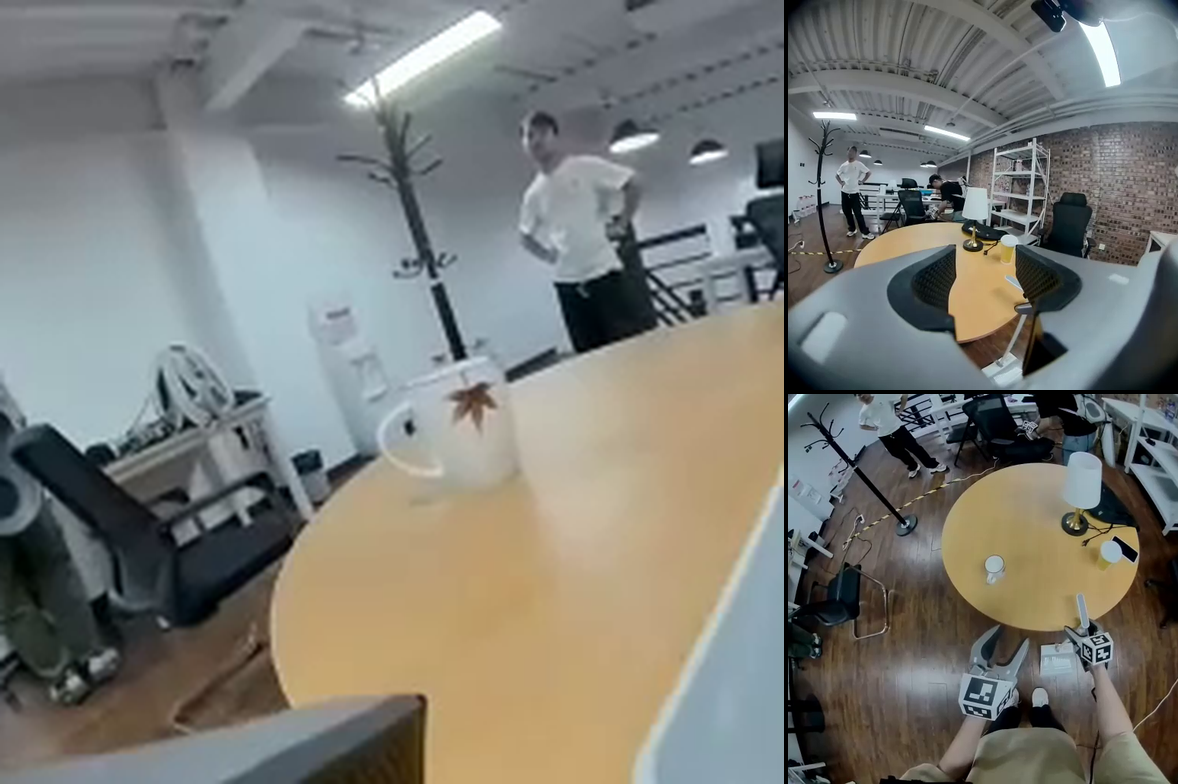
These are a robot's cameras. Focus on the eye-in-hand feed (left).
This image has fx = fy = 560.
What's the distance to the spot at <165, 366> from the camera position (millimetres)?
about 2823 millimetres
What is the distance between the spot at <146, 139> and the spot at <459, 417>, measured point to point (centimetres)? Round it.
about 406 centimetres
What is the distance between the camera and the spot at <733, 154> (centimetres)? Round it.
about 426 centimetres
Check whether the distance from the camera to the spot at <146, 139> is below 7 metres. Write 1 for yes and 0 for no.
1
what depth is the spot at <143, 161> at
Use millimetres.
about 3703 millimetres
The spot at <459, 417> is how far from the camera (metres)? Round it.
about 0.40 metres
